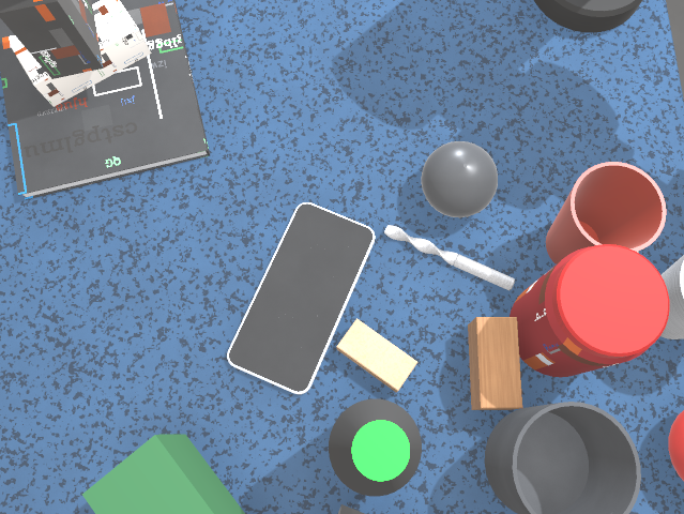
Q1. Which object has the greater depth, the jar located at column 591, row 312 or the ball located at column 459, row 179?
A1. the ball

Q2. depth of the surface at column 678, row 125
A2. roughly 25.5 in

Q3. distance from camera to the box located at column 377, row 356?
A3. roughly 22.7 in

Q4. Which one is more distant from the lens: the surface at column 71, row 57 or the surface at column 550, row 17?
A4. the surface at column 550, row 17

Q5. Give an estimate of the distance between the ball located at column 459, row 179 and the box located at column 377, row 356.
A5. roughly 6.4 in

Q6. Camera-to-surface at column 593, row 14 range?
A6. roughly 25.3 in

